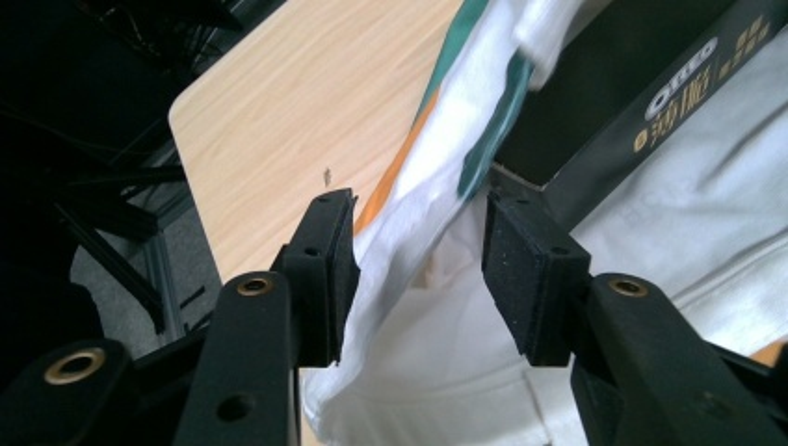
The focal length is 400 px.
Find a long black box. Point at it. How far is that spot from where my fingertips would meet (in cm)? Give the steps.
Where the fingertips would meet: at (430, 246), depth: about 11.2 cm
Long black box: at (658, 51), depth: about 17.2 cm
Forward = object depth - fingertip depth = 17.2 - 11.2 = 6.0 cm
Right of the fingertips: about 10.4 cm
Down from the fingertips: about -8.0 cm
Total distance = sqrt(forward^2 + right^2 + down^2) = sqrt(6.0^2 + 10.4^2 + (-8.0)^2) = 14.4 cm
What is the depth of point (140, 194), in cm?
138.1
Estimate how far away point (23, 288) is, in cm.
102.0
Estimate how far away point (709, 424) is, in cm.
4.7
